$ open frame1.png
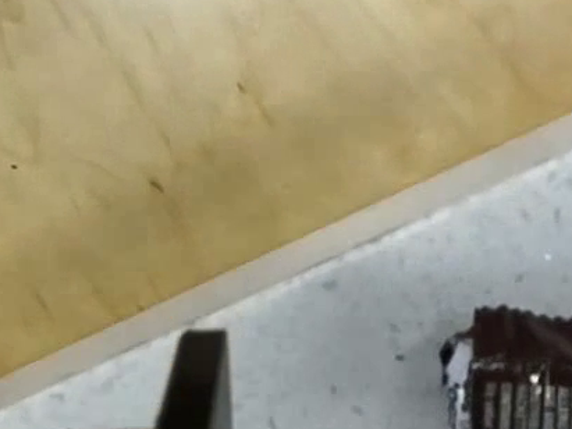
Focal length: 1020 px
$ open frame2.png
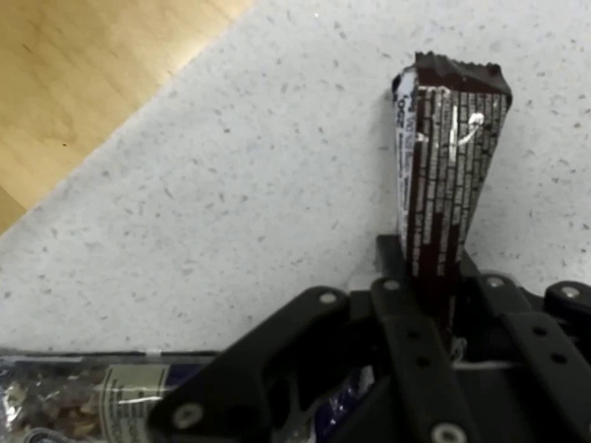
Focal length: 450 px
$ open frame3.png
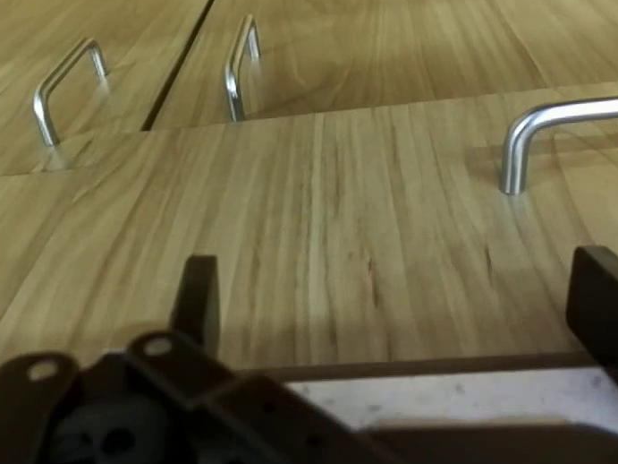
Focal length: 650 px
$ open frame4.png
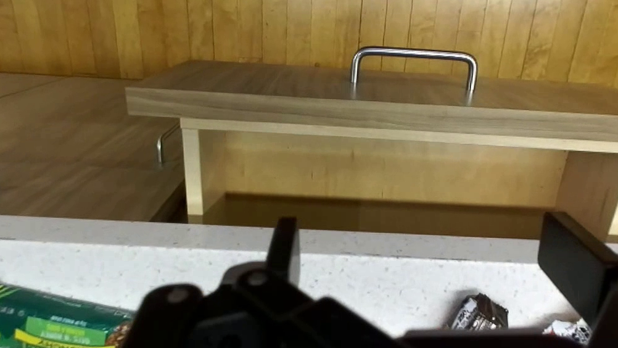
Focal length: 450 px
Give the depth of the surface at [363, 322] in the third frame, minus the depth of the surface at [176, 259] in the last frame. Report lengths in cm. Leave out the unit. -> -12.2
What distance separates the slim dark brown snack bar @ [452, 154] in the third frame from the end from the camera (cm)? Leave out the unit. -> 12.1
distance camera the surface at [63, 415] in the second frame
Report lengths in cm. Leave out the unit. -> 18.0
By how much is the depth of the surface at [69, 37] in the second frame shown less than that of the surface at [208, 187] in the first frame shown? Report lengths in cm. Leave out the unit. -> 6.5
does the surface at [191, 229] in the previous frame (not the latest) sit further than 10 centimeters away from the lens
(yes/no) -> yes
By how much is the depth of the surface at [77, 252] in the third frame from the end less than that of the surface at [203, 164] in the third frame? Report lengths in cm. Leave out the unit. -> 11.2
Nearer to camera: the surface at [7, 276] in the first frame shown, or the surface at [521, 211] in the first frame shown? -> surface at [521, 211] in the first frame shown
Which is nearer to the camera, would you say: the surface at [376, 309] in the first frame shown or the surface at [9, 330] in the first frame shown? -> surface at [376, 309] in the first frame shown
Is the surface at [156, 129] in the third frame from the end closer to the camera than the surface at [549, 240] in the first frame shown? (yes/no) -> yes
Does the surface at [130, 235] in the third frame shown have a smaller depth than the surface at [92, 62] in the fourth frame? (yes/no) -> yes
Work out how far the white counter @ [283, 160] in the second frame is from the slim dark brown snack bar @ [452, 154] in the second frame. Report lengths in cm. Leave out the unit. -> 6.3
